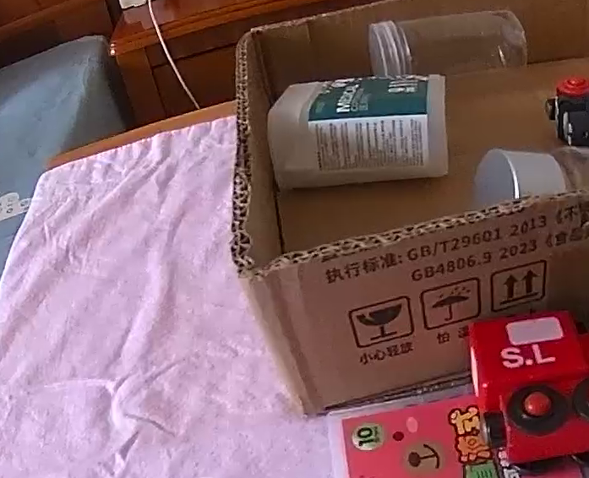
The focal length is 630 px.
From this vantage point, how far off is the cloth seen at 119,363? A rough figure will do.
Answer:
28 cm
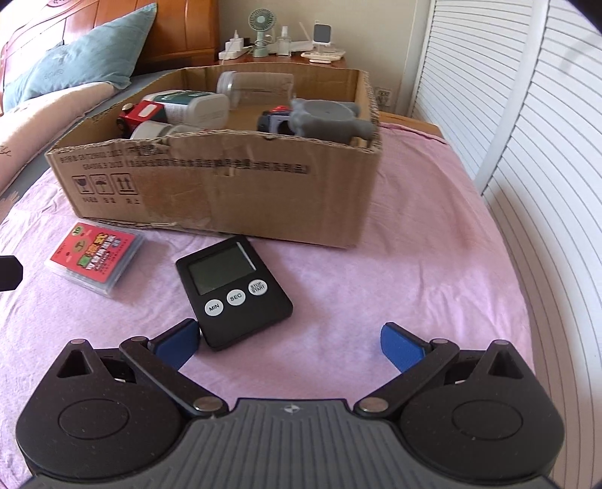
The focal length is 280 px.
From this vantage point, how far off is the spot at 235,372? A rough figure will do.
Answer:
14 cm
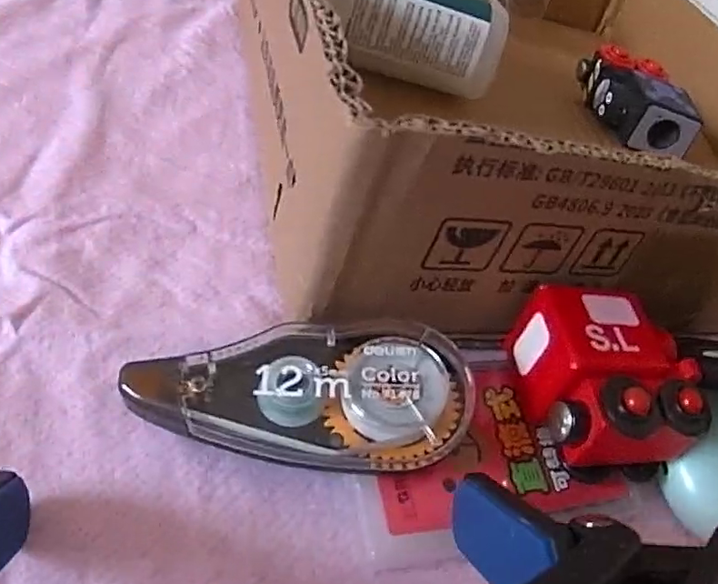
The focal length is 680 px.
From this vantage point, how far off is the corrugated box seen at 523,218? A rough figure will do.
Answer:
17 cm
